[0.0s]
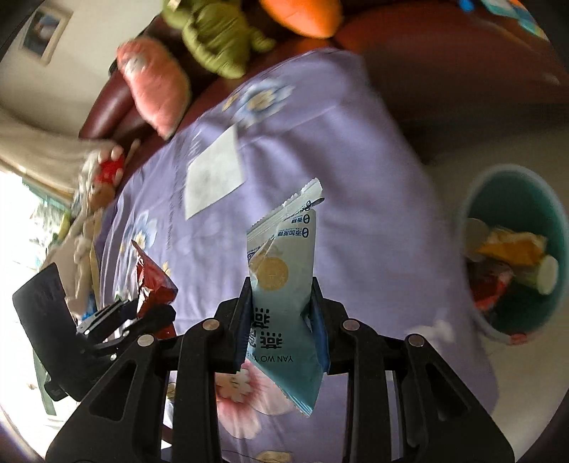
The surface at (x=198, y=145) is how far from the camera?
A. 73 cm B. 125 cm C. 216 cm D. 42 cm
D.

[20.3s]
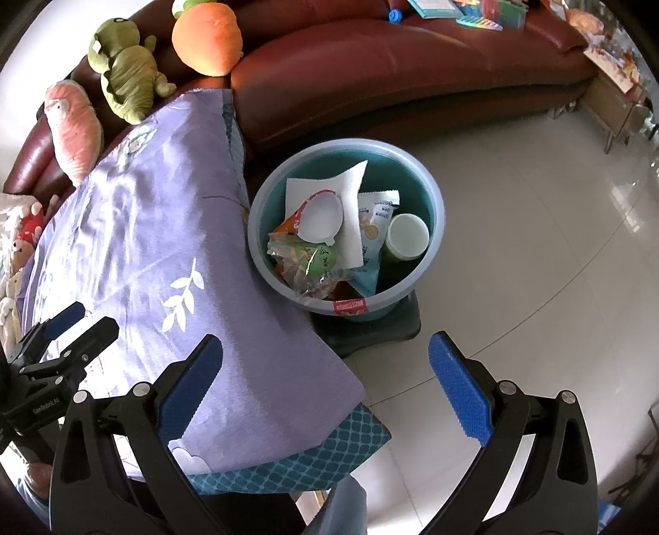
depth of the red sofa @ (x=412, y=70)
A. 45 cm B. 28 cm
A.

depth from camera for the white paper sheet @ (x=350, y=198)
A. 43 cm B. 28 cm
B.

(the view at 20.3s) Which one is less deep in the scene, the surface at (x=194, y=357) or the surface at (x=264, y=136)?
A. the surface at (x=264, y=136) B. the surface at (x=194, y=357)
B.

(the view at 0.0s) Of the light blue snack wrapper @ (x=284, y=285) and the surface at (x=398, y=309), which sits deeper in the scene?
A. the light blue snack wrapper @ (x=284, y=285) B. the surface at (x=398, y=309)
B.

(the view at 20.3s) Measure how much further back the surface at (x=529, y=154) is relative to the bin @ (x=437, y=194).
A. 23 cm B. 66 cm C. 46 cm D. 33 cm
C.

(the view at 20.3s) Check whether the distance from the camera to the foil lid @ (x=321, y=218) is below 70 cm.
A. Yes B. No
A.

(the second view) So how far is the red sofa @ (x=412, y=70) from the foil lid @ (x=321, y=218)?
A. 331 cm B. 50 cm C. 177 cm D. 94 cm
B.

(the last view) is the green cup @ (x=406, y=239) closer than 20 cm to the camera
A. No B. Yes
A.

